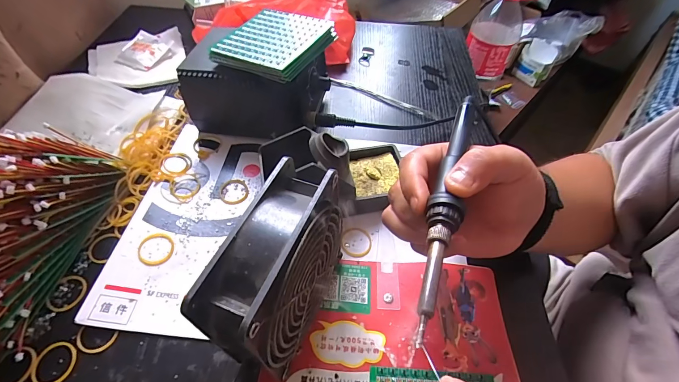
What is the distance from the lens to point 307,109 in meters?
0.382

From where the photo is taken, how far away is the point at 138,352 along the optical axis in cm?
26.4

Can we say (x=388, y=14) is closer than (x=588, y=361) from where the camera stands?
No

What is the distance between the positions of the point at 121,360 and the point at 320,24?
1.166ft

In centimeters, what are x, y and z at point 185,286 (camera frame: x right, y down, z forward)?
(-13.6, 8.4, 29.7)

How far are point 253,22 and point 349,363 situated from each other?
0.353 m

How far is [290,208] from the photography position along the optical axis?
216 mm

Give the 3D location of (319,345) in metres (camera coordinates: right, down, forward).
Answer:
(-0.016, 0.123, 0.269)

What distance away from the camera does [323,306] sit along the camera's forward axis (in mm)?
287

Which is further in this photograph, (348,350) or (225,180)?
(225,180)

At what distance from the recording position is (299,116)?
0.376m

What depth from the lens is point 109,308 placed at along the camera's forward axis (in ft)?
0.908

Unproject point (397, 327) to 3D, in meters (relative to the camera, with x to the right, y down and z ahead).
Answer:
(0.048, 0.113, 0.279)

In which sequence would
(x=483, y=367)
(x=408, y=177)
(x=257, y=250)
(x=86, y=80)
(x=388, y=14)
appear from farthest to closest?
(x=388, y=14) → (x=86, y=80) → (x=483, y=367) → (x=408, y=177) → (x=257, y=250)

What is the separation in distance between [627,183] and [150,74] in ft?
1.887

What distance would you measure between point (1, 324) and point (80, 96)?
27.7 centimetres

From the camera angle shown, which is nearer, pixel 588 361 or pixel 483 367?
pixel 483 367

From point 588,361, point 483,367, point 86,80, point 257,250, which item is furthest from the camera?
point 86,80

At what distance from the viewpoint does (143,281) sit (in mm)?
294

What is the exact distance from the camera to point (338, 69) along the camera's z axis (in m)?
0.503

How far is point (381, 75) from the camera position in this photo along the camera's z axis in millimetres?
492

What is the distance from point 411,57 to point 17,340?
21.92 inches

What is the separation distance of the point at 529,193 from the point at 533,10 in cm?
106.4
